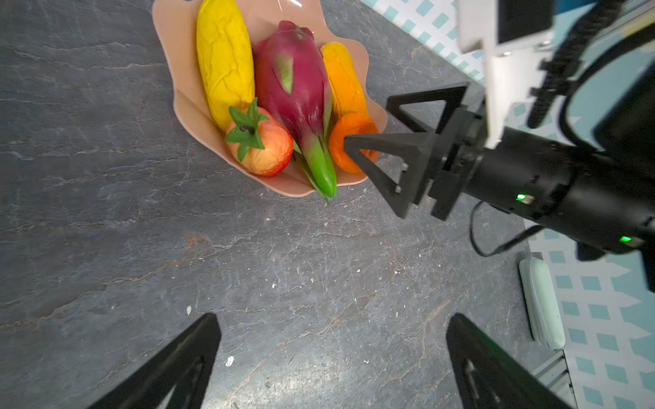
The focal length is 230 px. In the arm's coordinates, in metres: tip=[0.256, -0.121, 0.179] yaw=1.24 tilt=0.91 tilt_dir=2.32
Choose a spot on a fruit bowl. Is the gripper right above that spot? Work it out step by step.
Fruit bowl: at (187, 95)
Where the gripper would land: (241, 297)
Gap right in the image ≈ -0.073 m
Gap up in the image ≈ 0.162 m
Image right, in the arm's axes = (cos(yaw), sin(yaw)) = (cos(1.24), sin(1.24)) = (0.325, 0.946)
Image up, in the arm's axes = (-sin(yaw), cos(yaw)) = (-0.946, 0.325)
Move = gap right × image right + gap up × image up = -0.073 × (0.325, 0.946) + 0.162 × (-0.946, 0.325) = (-0.177, -0.016) m
Target = tip + move = (0.256, -0.121) + (-0.177, -0.016) = (0.079, -0.137) m
Length of the move = √((-0.177)² + (-0.016)²) = 0.178 m
Lined up (within 0.02 m)? 0.178 ≥ 0.02, so no
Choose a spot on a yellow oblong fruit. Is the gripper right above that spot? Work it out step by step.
Yellow oblong fruit: at (349, 100)
Where the gripper would land: (241, 297)
Gap right in the image ≈ 0.086 m
Gap up in the image ≈ 0.207 m
Image right, in the arm's axes = (cos(yaw), sin(yaw)) = (cos(1.24), sin(1.24)) = (0.325, 0.946)
Image up, in the arm's axes = (-sin(yaw), cos(yaw)) = (-0.946, 0.325)
Move = gap right × image right + gap up × image up = 0.086 × (0.325, 0.946) + 0.207 × (-0.946, 0.325) = (-0.168, 0.149) m
Target = tip + move = (0.256, -0.121) + (-0.168, 0.149) = (0.088, 0.028) m
Length of the move = √((-0.168)² + 0.149²) = 0.225 m
Lined up (within 0.02 m)? 0.225 ≥ 0.02, so no
